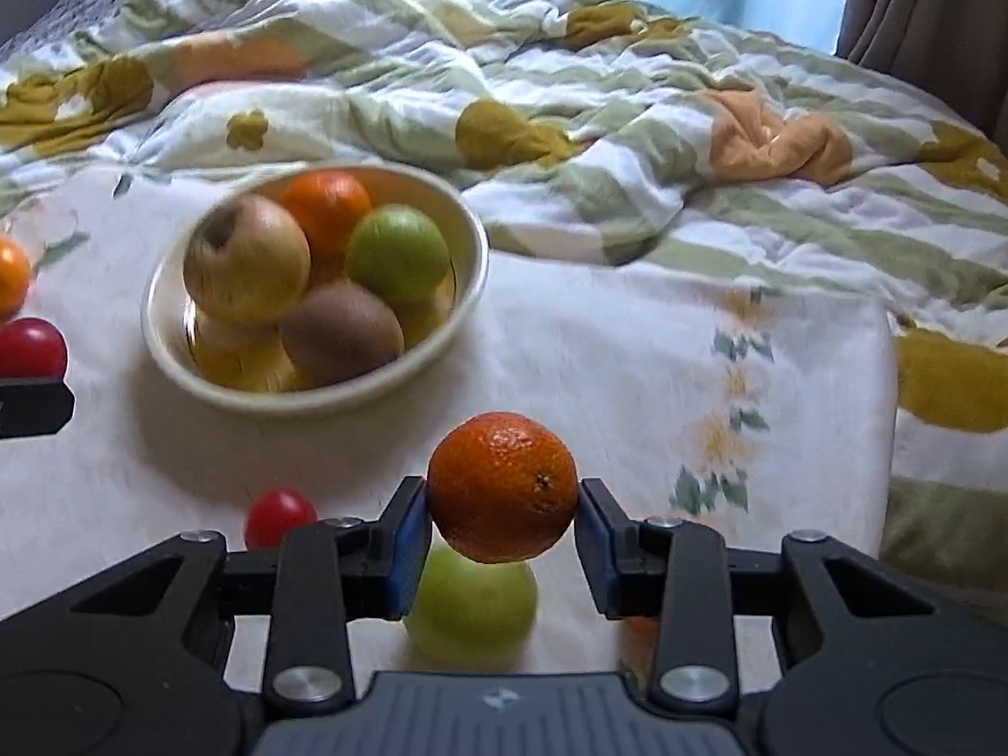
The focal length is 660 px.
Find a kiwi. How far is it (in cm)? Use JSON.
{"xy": [342, 321], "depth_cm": 29.8}
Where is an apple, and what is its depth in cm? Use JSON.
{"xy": [247, 258], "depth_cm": 30.6}
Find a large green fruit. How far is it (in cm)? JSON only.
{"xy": [472, 610], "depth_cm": 21.0}
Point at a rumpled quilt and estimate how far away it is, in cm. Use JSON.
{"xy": [577, 57], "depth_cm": 100.9}
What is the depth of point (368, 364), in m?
0.295
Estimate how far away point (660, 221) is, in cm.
68.8
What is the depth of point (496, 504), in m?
0.124
